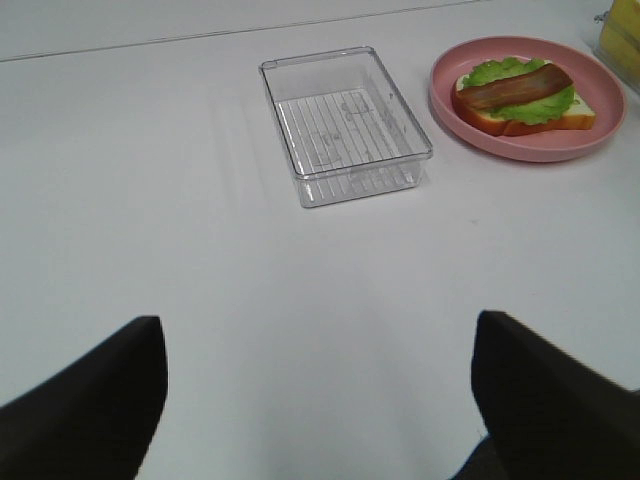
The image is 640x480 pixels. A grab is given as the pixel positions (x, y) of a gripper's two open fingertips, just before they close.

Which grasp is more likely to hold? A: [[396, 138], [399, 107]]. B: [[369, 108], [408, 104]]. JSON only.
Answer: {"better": "B", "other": "finger_hits_object"}

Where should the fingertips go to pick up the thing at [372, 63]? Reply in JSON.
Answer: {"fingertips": [[375, 126], [420, 118]]}

